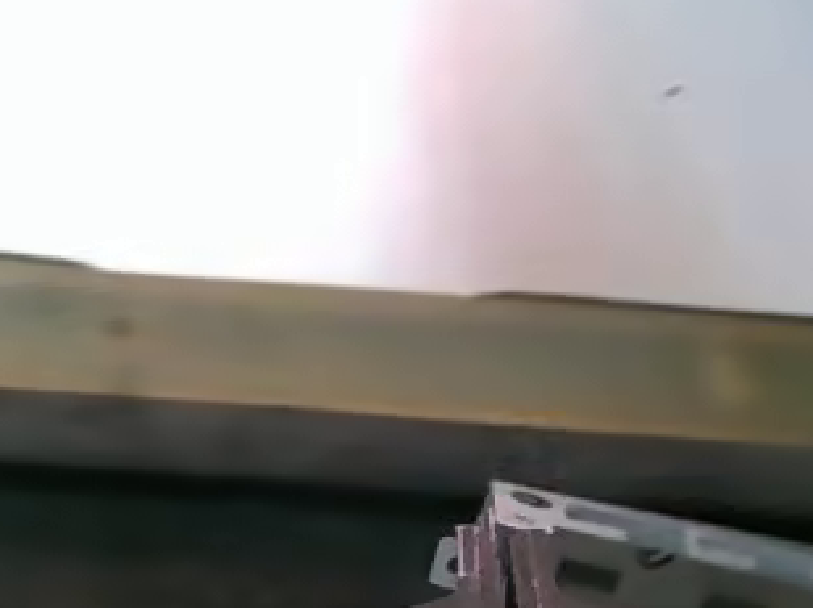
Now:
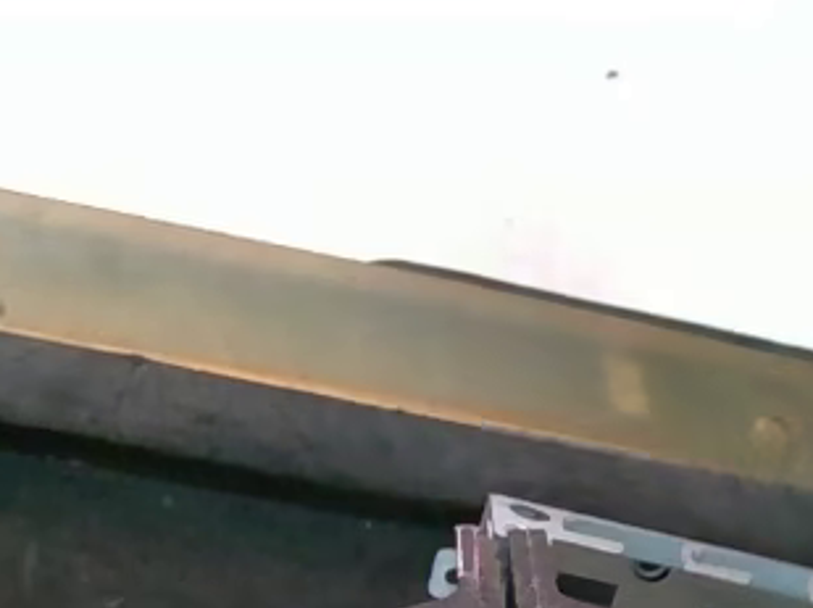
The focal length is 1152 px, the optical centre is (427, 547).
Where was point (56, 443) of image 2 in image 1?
[229, 489]
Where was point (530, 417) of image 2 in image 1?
[641, 417]
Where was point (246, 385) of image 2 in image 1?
[385, 419]
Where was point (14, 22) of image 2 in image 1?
[135, 127]
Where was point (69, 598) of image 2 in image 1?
out of view
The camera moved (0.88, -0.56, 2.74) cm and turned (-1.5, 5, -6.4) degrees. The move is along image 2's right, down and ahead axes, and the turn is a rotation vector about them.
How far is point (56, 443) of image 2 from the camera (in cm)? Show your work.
Match in image 1: (229, 489)
Lens distortion: small
With the camera's turn undone = (229, 489) rotated by (1.5, -5, 6.4) degrees = (133, 430)
Disparity in x = 133 − 56 = 77 px
Pixels from centre = 133 − 427 = -294 px
Depth = (focal length × move right − pixels from centre × move ahead) ÷ disparity = (1152 × 0.88 − (-294) × 2.74) ÷ 77 = (1013.76 − (-805.56)) ÷ 77 = 1819.32 ÷ 77 = 23.6 cm
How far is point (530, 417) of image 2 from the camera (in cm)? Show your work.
Match in image 1: (641, 417)
Lens distortion: small
With the camera's turn undone = (641, 417) rotated by (1.5, -5, 6.4) degrees = (554, 407)
Disparity in x = 554 − 530 = 24 px
Pixels from centre = 554 − 427 = 127 px
Depth = (focal length × move right − pixels from centre × move ahead) ÷ disparity = (1152 × 0.88 − 127 × 2.74) ÷ 24 = (1013.76 − 347.98) ÷ 24 = 665.78 ÷ 24 = 27.7 cm
